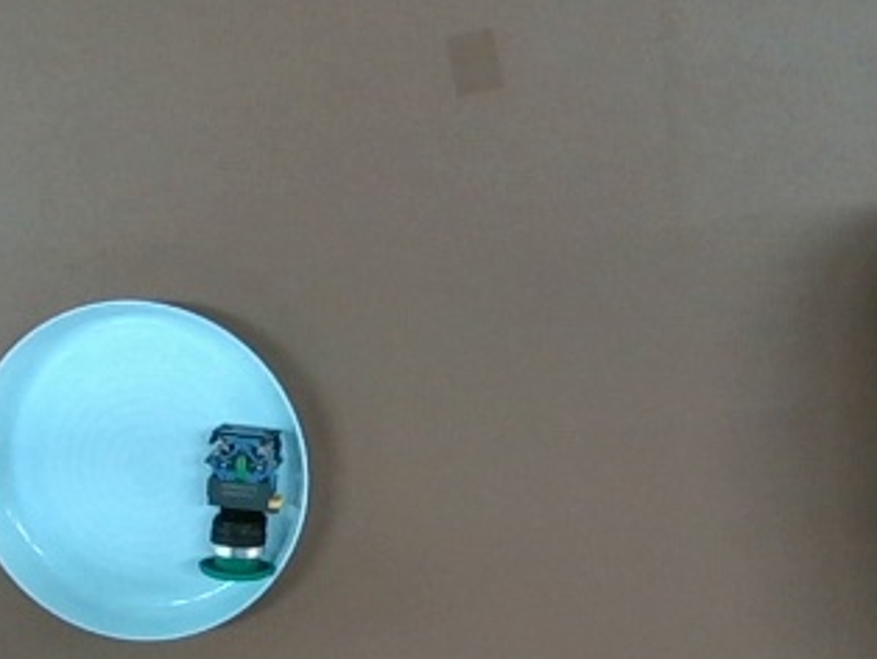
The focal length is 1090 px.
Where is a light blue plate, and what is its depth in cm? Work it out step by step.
Position in the image: (104, 403)
Opposite edges: (136, 302), (136, 638)
Apparent size = 638 - 302 = 336 px
Real size ~ 18.2 cm
Depth = focal length * real size / apparent size = 1090 * 18.2 / 336 = 59.0 cm
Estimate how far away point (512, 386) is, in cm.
56.7
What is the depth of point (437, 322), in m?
0.564
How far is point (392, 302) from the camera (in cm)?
56.5
